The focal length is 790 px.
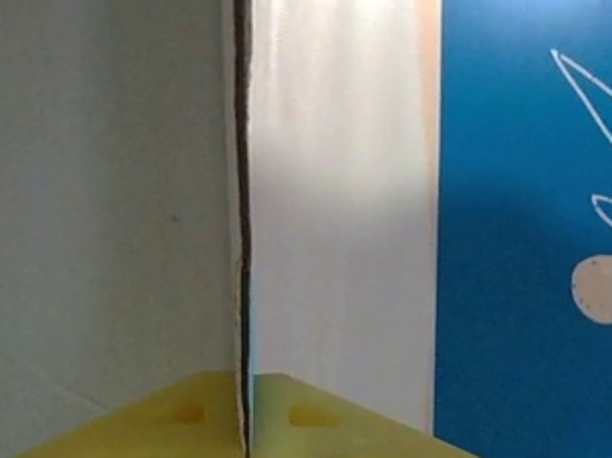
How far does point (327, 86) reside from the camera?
46.3 centimetres

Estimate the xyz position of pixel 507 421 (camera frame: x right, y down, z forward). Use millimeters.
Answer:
(109, 103, 453)

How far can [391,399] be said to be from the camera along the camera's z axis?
46.7cm

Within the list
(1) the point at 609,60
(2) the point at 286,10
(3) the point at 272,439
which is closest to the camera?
(3) the point at 272,439

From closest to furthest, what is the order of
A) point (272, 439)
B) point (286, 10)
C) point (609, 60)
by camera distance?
point (272, 439) < point (609, 60) < point (286, 10)

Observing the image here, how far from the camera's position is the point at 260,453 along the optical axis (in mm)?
74

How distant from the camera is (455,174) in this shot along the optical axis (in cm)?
45.0

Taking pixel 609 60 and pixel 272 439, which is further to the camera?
pixel 609 60

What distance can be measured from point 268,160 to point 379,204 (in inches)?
2.83

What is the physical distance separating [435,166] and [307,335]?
0.12 m

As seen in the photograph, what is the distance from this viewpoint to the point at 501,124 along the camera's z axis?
442 millimetres

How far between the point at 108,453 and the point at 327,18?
41.5 cm

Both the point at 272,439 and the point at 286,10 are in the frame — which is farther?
the point at 286,10

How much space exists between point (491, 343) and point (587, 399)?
0.06 meters

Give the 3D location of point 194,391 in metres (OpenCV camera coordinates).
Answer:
(-0.012, 0.017, 0.087)

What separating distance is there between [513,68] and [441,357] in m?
0.17

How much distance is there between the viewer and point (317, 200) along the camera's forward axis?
18.49 inches

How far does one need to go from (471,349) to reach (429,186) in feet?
0.31

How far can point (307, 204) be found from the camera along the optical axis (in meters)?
0.47

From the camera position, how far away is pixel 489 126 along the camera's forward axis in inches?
17.46

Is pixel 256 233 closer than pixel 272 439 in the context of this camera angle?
No

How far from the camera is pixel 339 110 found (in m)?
0.46

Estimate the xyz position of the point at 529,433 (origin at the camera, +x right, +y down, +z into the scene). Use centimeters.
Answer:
(12.0, 10.9, 45.0)
